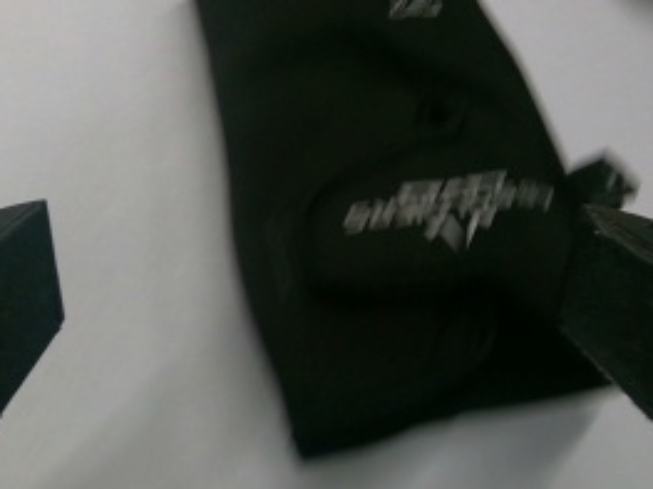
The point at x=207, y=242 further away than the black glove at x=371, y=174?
yes
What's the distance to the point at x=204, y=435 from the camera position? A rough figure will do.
6 inches
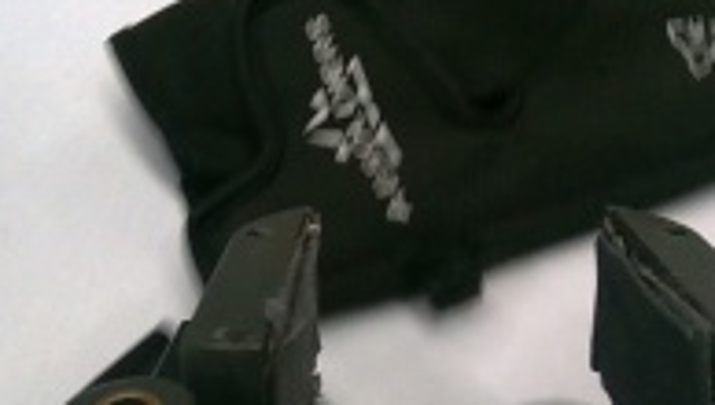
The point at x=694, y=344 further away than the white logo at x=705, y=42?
no
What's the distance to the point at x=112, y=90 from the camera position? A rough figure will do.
8 inches
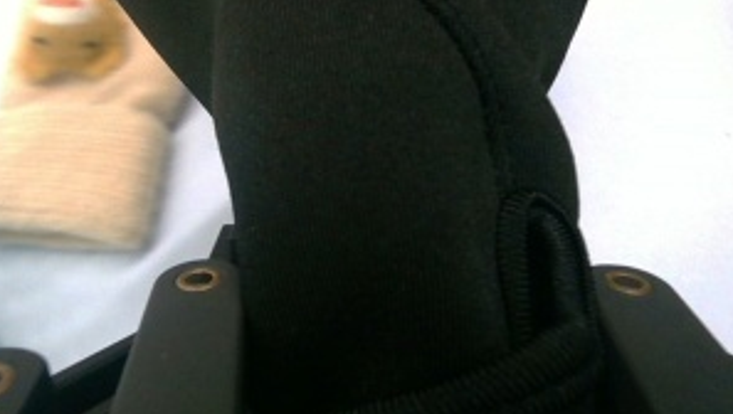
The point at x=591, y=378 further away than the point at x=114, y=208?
no
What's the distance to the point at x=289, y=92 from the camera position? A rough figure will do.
3 inches
